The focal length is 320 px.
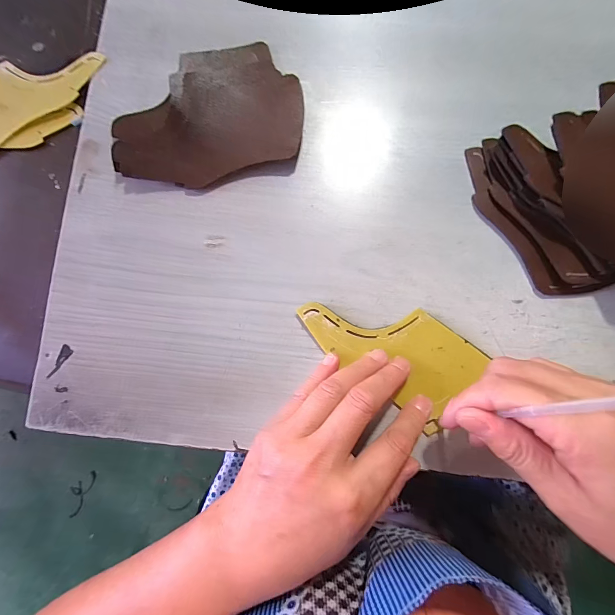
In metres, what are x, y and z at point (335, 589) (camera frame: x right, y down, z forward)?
(0.017, 0.173, 0.195)

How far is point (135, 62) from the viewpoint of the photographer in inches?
10.85

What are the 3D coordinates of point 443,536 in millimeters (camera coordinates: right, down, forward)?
(123, 206, 287)

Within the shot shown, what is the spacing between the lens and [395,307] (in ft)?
0.783

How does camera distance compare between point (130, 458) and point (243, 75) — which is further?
point (130, 458)

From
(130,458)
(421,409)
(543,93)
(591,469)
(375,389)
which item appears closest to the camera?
(591,469)

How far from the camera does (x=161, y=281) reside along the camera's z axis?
0.246 m

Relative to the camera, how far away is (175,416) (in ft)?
0.756

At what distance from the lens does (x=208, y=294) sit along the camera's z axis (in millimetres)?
244

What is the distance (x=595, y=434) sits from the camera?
135 mm

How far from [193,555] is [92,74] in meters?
0.375

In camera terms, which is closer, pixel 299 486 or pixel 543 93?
pixel 299 486

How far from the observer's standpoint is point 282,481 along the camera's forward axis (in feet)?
0.574

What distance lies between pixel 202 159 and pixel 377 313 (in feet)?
0.598

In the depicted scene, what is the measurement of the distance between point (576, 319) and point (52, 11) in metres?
0.519

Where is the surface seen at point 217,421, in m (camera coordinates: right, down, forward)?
(-0.065, 0.082, 0.228)

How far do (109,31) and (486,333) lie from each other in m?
0.405

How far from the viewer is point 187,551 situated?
192mm

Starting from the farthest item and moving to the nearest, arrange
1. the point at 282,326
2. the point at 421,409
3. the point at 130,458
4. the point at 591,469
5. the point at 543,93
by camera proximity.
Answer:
the point at 130,458
the point at 543,93
the point at 282,326
the point at 421,409
the point at 591,469

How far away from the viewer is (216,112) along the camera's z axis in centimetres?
25.0

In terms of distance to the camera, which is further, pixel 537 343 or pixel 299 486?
pixel 537 343

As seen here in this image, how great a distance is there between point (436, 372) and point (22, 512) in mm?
1472

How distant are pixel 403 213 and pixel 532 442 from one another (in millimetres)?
172
